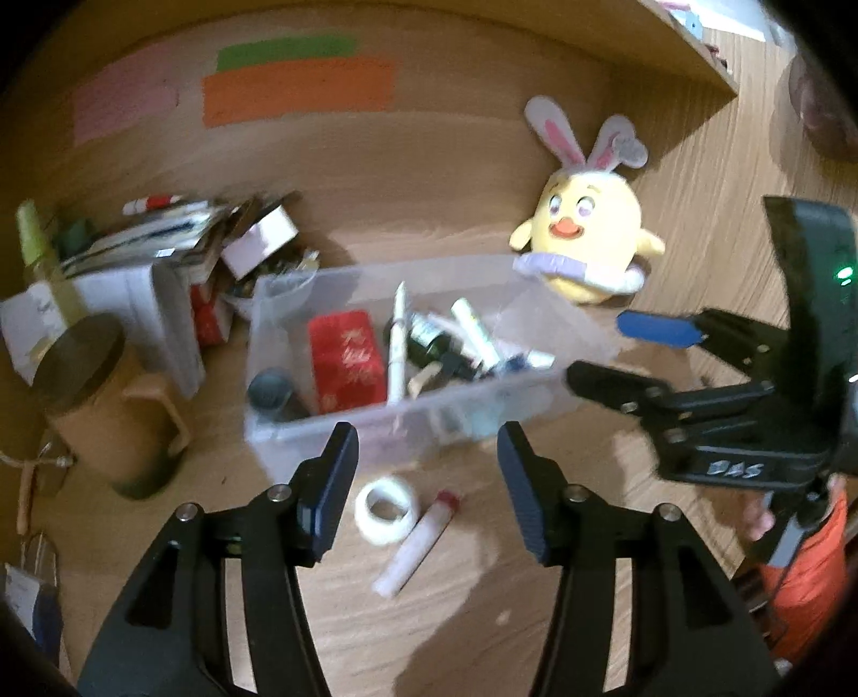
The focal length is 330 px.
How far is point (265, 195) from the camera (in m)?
0.303
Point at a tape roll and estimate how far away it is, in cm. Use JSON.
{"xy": [379, 531], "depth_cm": 16.4}
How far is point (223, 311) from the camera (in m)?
0.283
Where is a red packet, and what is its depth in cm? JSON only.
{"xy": [349, 369], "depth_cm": 24.6}
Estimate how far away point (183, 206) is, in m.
0.236
